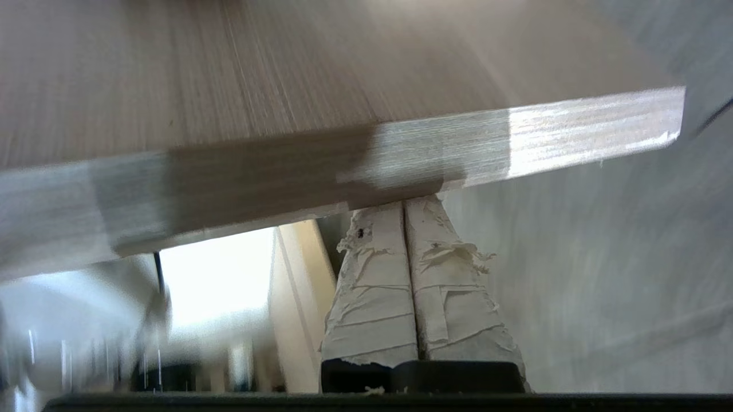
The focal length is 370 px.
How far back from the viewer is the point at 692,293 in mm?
440

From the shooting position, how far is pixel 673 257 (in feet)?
1.462

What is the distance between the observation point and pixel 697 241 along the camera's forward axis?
43.6 cm

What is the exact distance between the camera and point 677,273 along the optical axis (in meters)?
0.444

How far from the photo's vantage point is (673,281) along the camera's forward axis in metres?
0.447

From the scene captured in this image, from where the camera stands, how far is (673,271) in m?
0.447

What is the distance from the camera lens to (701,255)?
1.424 feet

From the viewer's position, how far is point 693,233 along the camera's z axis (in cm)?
43.8
